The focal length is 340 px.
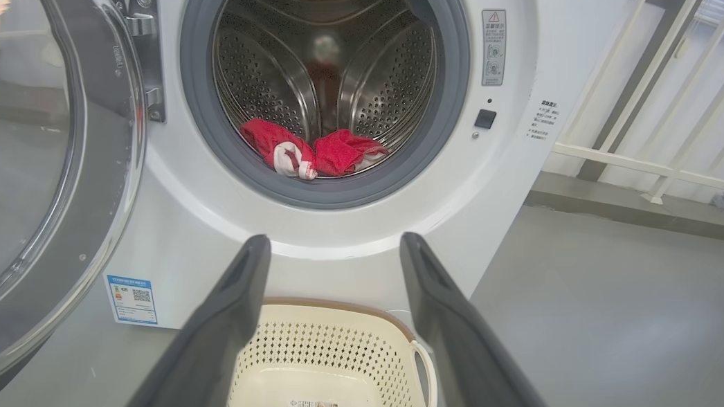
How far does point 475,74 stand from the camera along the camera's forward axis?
41.5 centimetres

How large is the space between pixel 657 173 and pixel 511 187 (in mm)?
1574

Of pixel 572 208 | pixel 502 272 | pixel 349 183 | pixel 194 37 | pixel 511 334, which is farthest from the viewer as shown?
pixel 572 208

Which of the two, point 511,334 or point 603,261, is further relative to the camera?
point 603,261

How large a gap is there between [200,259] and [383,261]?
28.0 cm

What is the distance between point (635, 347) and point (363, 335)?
751mm

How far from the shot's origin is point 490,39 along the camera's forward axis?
0.396 meters

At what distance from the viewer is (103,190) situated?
0.874 feet

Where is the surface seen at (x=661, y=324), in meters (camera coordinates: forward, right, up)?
(0.964, 0.841, -0.340)

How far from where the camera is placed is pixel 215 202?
464 mm

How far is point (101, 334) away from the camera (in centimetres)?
55.2

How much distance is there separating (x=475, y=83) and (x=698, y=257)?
160.7cm

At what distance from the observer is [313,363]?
0.591m

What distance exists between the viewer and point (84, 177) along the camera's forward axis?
266 millimetres

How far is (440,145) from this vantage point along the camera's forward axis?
1.492 ft

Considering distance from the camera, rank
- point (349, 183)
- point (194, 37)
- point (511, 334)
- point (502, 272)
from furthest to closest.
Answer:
1. point (502, 272)
2. point (511, 334)
3. point (349, 183)
4. point (194, 37)

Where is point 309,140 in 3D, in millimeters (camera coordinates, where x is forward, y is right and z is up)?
(557, -88, 104)

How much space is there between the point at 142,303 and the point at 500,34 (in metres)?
0.653

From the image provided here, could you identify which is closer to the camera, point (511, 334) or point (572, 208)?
point (511, 334)

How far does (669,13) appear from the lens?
4.182 feet

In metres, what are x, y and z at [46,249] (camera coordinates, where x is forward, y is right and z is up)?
(0.252, -0.263, -0.038)

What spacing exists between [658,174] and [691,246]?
1.110 ft

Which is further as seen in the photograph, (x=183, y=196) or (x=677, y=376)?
(x=677, y=376)
